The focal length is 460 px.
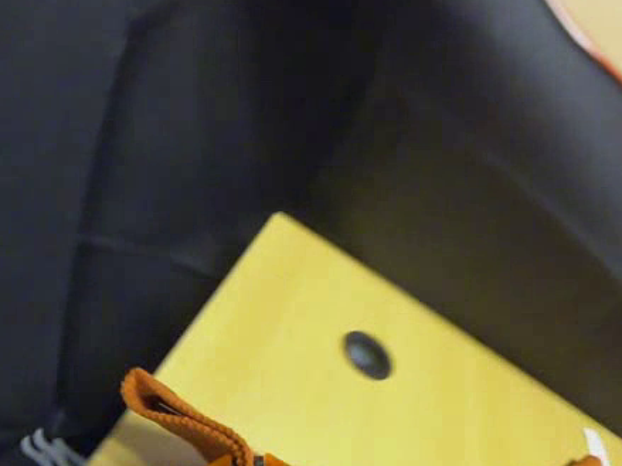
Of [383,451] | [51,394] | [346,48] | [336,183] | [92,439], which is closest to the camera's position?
[383,451]

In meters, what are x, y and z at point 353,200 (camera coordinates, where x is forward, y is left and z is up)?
(0.441, -0.042, 0.036)

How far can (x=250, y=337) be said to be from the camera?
0.971ft

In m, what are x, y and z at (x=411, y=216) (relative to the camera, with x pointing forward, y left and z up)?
(0.430, -0.097, 0.020)

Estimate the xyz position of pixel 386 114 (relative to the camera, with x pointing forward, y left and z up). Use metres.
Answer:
(0.375, -0.066, 0.116)

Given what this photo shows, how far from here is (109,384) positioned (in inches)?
25.13

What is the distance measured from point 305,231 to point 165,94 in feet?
0.69

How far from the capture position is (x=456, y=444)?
0.31 meters

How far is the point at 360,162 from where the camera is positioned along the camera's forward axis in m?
0.41

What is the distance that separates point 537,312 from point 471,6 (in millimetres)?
345

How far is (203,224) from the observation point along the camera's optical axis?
1.624ft

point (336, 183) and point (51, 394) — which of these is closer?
point (336, 183)

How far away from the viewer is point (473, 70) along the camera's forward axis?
323 millimetres

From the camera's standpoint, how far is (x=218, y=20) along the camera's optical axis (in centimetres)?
33.6

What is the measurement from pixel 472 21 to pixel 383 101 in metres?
0.11

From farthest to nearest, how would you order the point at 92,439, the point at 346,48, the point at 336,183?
the point at 92,439, the point at 336,183, the point at 346,48

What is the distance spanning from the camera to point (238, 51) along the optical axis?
0.36m

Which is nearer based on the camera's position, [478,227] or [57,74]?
[57,74]

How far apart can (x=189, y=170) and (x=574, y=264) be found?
1.298 feet

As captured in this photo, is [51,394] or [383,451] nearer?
[383,451]

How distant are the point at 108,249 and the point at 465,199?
1.281ft

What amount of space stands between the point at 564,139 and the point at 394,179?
0.16m

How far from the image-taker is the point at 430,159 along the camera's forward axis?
0.39 metres
